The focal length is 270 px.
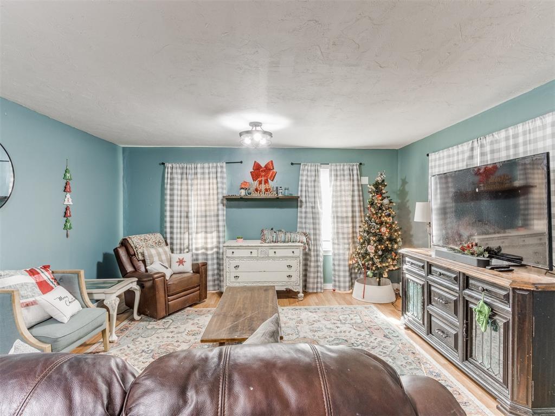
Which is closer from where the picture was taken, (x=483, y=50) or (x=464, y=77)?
(x=483, y=50)

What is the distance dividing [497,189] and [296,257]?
2762 millimetres

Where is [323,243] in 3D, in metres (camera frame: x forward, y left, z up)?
(4.97, -0.84, -0.65)

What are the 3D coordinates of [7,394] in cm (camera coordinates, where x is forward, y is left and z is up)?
(63, 63, -44)

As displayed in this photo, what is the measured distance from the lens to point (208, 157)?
479 cm

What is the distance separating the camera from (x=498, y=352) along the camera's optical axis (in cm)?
203

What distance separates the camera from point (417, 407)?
773 mm

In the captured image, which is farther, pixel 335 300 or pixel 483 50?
pixel 335 300

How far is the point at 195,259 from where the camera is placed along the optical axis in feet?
15.4

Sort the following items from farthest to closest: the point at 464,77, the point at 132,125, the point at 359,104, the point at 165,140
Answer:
the point at 165,140 → the point at 132,125 → the point at 359,104 → the point at 464,77

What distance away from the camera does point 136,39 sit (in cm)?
166

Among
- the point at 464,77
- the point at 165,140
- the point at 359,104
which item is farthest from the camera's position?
the point at 165,140

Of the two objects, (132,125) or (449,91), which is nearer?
(449,91)

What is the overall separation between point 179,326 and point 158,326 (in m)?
0.26

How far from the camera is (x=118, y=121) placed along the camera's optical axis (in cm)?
329

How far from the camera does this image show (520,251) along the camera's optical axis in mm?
2158

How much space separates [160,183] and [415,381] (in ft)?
15.5

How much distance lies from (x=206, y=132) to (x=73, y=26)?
88.8 inches

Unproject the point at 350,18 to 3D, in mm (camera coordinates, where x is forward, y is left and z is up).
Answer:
(1483, -401, 1045)

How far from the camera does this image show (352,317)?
362cm

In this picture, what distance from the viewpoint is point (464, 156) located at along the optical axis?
3.15 meters

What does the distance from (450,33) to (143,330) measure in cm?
400

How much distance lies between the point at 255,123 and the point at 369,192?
7.34 feet
